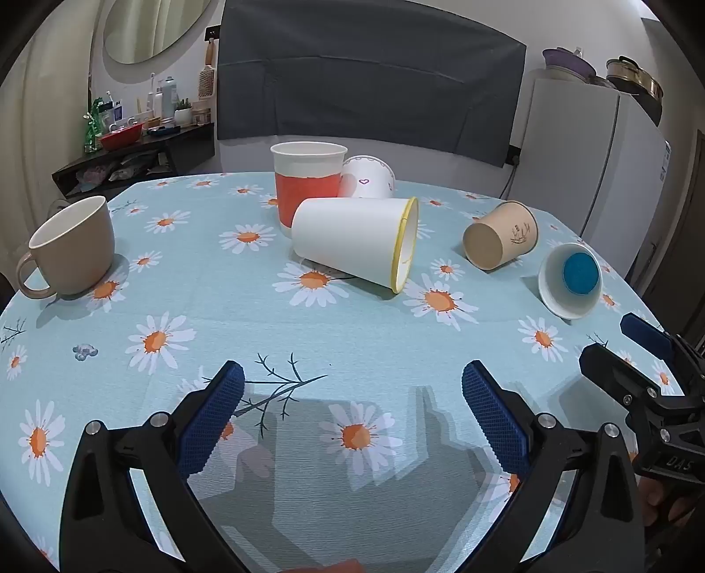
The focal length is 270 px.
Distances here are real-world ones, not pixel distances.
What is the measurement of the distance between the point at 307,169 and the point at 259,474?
0.727 ft

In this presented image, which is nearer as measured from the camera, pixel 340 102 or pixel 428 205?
pixel 428 205

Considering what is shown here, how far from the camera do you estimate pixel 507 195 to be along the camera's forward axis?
1.033 meters

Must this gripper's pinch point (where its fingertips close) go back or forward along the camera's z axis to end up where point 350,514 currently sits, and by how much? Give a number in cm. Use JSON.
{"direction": "back", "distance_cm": 4.0}

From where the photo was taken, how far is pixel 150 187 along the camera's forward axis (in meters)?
0.382

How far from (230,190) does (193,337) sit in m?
0.293

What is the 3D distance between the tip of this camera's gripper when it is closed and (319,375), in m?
0.033

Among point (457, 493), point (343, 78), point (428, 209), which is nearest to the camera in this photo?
point (457, 493)

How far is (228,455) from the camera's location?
105 mm

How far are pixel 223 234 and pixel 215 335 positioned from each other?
0.144 m

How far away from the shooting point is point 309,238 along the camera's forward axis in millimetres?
206

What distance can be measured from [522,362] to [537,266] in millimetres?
194

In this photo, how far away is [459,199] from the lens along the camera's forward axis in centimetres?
46.1

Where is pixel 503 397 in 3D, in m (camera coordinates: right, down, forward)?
(0.052, 0.038, 0.077)

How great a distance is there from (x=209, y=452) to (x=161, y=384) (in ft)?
0.287

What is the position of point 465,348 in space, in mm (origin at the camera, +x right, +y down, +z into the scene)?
(82, 44, 179)

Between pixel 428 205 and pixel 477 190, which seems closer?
pixel 428 205

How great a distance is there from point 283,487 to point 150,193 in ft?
1.602

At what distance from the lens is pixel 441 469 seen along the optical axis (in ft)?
0.364

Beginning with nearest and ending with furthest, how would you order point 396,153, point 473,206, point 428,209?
point 428,209
point 473,206
point 396,153

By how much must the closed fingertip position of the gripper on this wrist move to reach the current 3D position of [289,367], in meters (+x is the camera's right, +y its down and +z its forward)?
(-0.037, 0.013, 0.023)

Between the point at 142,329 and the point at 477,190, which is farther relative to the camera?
the point at 477,190

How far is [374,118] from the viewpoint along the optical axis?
83.8 cm

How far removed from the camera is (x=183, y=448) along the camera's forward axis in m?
0.055

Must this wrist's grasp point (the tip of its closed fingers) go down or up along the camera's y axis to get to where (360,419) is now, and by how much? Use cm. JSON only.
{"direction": "down", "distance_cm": 3.5}

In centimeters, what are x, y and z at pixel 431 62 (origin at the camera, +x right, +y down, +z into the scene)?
(28.7, -80.8, 69.5)

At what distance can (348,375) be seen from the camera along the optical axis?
154mm
